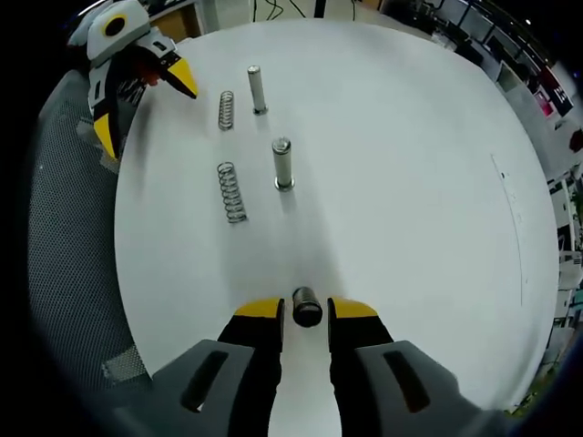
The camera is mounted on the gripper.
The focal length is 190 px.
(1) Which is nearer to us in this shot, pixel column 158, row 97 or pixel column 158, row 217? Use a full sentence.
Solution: Comparing how far pixel column 158, row 97 and pixel column 158, row 217 are from the camera, the nearer is pixel column 158, row 217.
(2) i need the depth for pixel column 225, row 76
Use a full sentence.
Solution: The z-distance from the camera to pixel column 225, row 76 is 8.1 inches.
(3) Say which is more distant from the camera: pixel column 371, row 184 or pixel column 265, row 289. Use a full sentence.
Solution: Between pixel column 371, row 184 and pixel column 265, row 289, the greater distance from the camera belongs to pixel column 371, row 184.
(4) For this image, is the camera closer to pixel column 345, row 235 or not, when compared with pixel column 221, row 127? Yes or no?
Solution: yes
